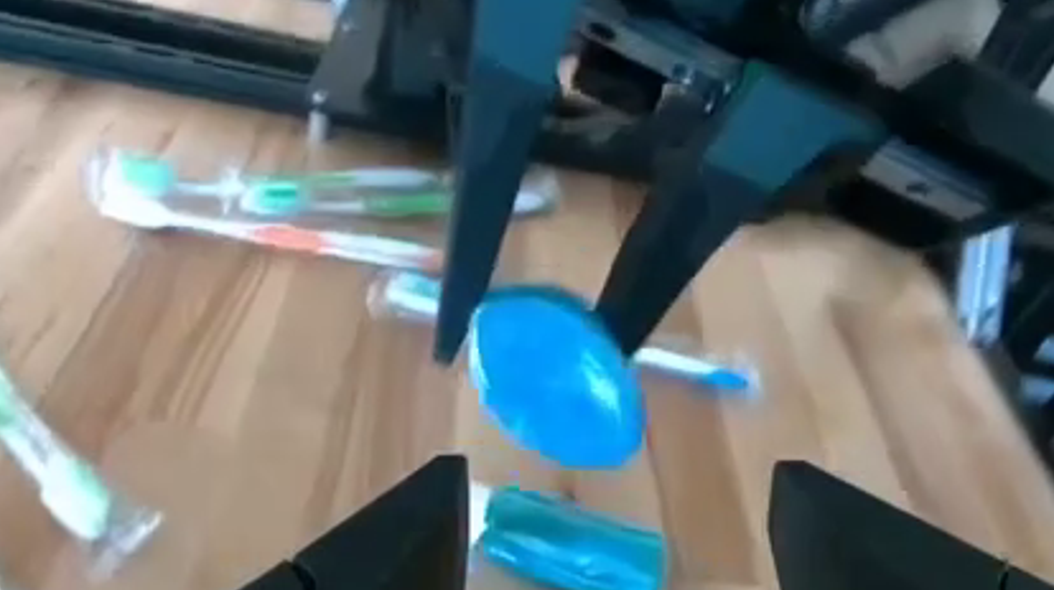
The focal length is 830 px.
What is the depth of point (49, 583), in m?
0.271
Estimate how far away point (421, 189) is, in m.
0.477
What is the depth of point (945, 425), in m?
0.442
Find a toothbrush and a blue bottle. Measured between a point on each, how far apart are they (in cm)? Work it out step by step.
Toothbrush: pixel (108, 522), depth ~ 29.0 cm
Blue bottle: pixel (594, 558), depth ~ 31.2 cm
Offset in the image plane ~ 17.4 cm
Depth offset = 31.2 - 29.0 = 2.2 cm
Straight-line distance = sqrt(offset in the image plane**2 + depth offset**2) = sqrt(17.4**2 + 2.2**2) = 17.5 cm
